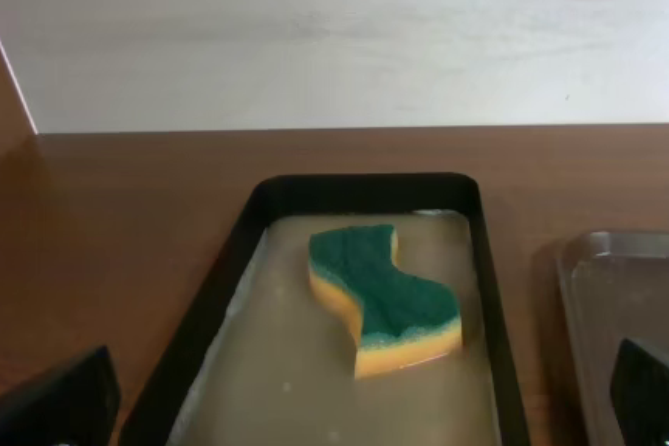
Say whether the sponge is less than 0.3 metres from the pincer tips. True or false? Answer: true
